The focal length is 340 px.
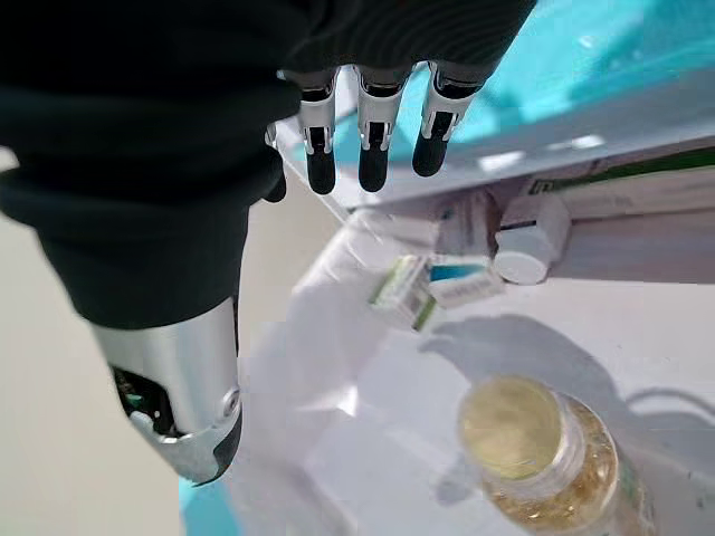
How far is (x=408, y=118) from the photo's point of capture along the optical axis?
20.6cm

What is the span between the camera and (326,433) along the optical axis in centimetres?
30.0

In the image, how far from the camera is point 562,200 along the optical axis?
0.277 m

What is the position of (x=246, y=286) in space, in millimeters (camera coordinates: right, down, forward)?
(-172, 28, 555)

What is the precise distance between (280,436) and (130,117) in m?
0.298

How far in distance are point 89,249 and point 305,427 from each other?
0.934 feet

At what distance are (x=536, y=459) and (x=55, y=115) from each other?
0.157 meters

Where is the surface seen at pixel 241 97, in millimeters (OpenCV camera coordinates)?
(-16, -24, 49)

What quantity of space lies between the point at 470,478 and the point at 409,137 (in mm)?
211

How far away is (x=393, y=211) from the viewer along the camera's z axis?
32.2 centimetres

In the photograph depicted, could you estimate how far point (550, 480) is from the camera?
12.4cm

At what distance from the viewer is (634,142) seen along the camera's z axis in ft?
0.455

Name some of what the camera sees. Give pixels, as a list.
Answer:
- white capped bottle [533, 247]
- small clear bottle [551, 461]

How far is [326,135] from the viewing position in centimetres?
12.1

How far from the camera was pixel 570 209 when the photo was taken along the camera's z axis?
28.1 centimetres
